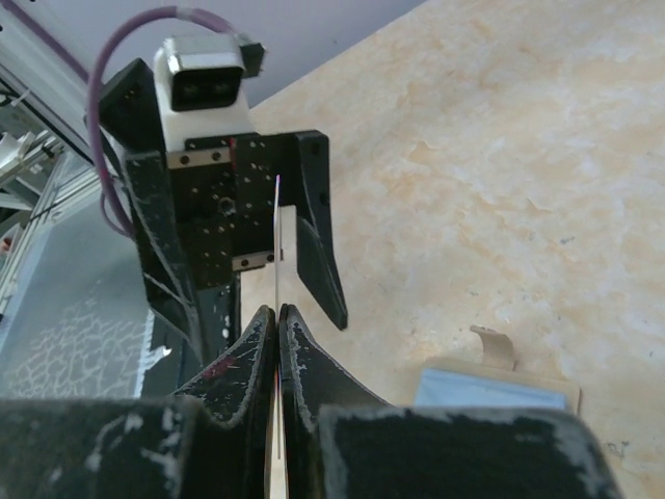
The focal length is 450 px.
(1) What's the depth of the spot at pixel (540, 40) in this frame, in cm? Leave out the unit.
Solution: 52.3
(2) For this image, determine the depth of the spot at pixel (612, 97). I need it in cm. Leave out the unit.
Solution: 43.0
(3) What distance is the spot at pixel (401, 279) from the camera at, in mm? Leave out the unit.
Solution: 419
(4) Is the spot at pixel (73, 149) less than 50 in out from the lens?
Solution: Yes.
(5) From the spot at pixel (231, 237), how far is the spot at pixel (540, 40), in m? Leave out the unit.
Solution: 0.440
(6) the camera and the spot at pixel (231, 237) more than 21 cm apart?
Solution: Yes.
